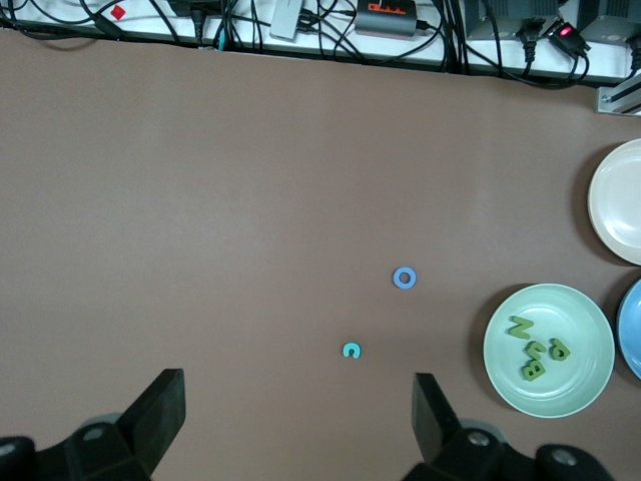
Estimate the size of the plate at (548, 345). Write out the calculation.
Physical size ≈ 19.6 cm
Opposite edges: (549, 284), (549, 417)
Apparent size = 417 − 284 = 133 px
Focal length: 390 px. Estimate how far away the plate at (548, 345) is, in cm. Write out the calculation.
Depth = focal length × physical size / apparent size = 390 × 19.6 / 133 = 57.5 cm
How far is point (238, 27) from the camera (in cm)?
61.1
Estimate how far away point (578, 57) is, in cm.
61.1
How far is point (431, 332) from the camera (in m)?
0.591
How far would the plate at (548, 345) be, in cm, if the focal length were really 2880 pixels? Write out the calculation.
Depth = focal length × physical size / apparent size = 2880 × 19.6 / 133 = 424.4 cm
